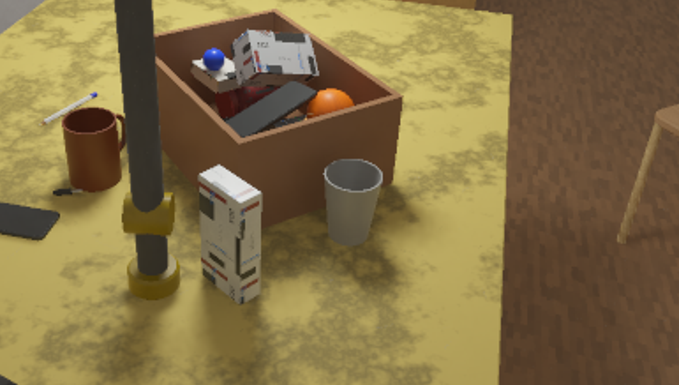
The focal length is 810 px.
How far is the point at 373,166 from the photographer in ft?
4.067

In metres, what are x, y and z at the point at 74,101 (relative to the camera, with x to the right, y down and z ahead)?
(-0.518, -0.178, 1.556)

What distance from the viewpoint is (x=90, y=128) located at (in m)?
1.343

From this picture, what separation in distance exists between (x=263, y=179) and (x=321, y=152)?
0.346ft

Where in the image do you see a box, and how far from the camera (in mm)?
(230, 234), 1075 mm

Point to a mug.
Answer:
[94,149]

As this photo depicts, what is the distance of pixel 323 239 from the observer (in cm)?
126.3

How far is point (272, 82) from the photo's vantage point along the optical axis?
1.436 meters

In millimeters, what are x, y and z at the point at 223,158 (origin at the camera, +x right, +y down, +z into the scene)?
(-175, -52, 1216)

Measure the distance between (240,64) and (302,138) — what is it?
26.2 centimetres

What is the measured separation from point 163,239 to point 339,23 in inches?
39.13

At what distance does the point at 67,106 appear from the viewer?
59.85 inches

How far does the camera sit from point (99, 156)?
1286 millimetres

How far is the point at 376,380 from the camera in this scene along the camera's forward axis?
1040 mm

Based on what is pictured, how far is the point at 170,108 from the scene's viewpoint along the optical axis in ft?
4.416

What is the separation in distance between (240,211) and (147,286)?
0.187m

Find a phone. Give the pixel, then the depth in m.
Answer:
(9, 219), 1.233 m
